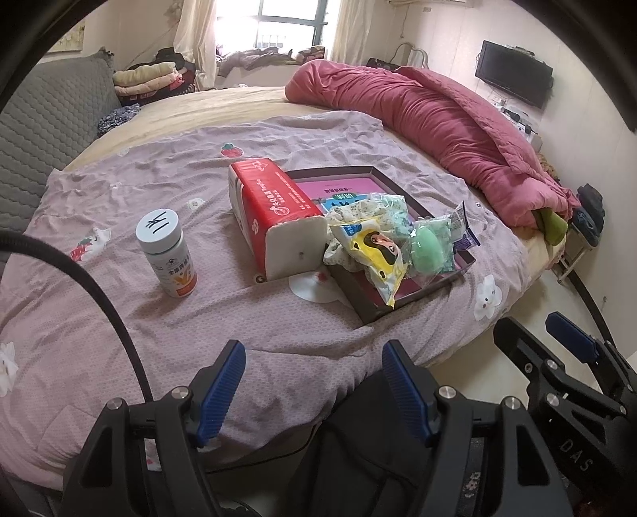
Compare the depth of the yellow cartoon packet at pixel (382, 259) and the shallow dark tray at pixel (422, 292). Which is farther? The shallow dark tray.
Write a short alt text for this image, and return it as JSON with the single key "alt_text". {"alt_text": "Wide-angle view of a bedroom with robot grippers facing a bed that holds a bottle, a red box and a tray of packets"}
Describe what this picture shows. Black robot grippers with blue pads are in front of a bed with a pale purple sheet, on which sit a white bottle, a red box and a shallow dark tray of small packets, with a bunched pink quilt behind them.
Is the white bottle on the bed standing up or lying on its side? The white bottle is standing upright.
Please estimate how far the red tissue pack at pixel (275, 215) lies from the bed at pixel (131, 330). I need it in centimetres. Roughly 21.8 centimeters.
